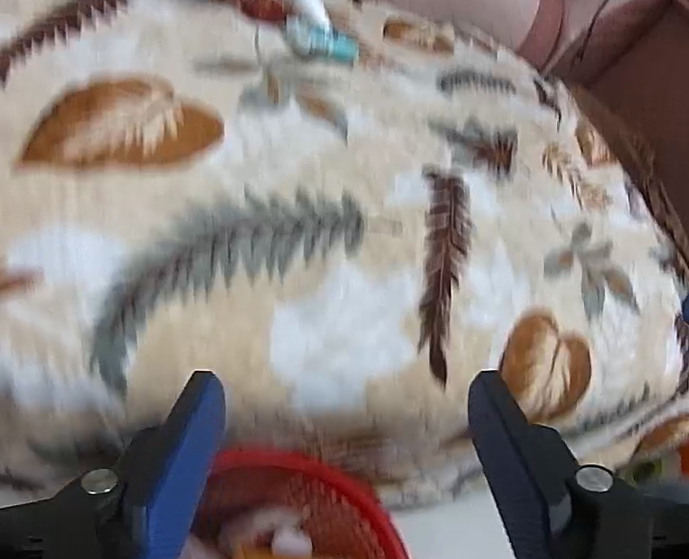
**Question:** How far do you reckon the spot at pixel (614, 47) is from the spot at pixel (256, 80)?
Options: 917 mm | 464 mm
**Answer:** 917 mm

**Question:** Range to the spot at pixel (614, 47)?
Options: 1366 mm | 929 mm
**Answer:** 929 mm

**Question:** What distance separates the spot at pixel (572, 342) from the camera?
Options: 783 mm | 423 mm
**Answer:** 423 mm

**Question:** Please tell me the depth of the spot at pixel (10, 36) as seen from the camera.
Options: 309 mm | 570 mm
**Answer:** 309 mm

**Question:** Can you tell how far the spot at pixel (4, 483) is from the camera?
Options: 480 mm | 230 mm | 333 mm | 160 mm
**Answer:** 333 mm

